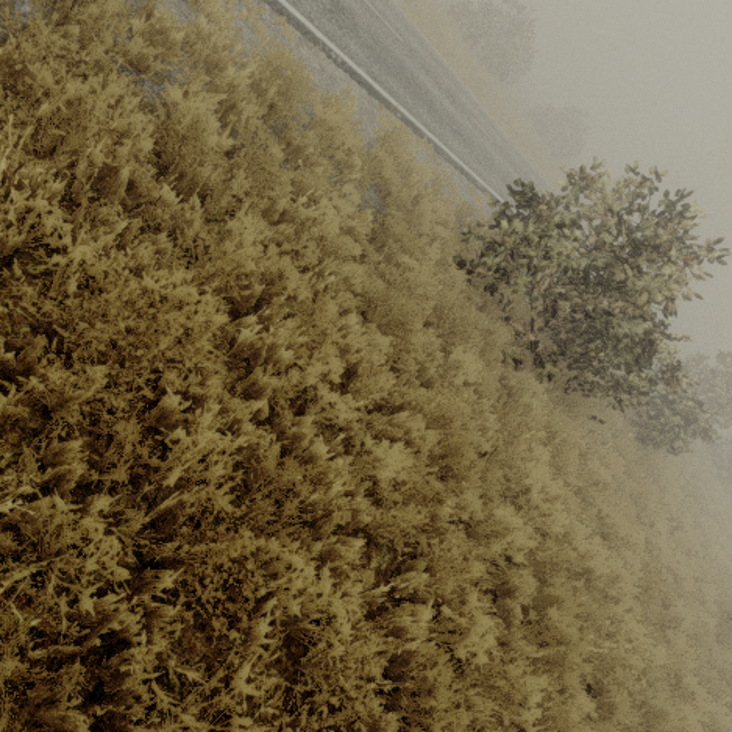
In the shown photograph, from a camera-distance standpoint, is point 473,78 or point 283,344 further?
point 473,78

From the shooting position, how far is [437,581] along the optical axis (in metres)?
4.50

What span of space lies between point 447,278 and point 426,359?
1.92 m

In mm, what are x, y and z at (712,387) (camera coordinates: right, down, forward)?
(13530, 776, 20333)

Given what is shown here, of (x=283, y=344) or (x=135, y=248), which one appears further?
(x=283, y=344)

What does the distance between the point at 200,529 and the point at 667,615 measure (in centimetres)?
935

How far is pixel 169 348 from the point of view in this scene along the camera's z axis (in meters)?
3.04

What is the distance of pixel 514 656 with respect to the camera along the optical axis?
4.63 meters

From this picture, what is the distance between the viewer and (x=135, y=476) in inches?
118

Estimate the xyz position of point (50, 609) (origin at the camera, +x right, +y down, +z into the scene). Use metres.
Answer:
(-1.53, 1.17, 2.43)

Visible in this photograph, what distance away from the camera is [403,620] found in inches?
158

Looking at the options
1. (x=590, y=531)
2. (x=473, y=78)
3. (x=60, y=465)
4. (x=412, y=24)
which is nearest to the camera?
(x=60, y=465)

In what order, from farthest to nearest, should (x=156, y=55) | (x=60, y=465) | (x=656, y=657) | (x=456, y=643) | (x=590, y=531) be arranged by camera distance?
(x=590, y=531) → (x=656, y=657) → (x=156, y=55) → (x=456, y=643) → (x=60, y=465)

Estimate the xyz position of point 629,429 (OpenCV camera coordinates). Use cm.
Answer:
(677, 160, 1336)

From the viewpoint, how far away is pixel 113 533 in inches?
110

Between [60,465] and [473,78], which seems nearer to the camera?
[60,465]

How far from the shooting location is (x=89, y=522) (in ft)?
7.61

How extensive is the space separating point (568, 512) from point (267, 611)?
18.0 ft

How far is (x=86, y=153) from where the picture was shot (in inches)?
125

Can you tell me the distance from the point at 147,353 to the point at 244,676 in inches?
70.6

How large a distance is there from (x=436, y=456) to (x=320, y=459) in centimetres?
172

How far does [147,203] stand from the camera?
3911mm

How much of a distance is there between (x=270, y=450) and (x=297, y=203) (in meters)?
2.84
